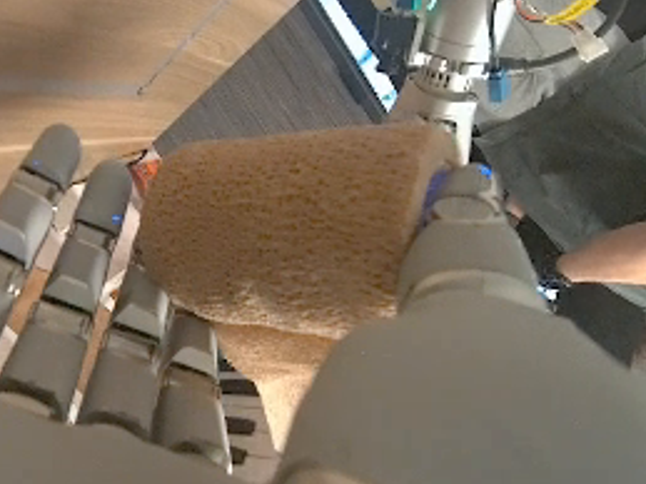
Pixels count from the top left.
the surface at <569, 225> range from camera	5 feet
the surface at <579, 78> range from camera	5 feet
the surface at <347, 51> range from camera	7 feet
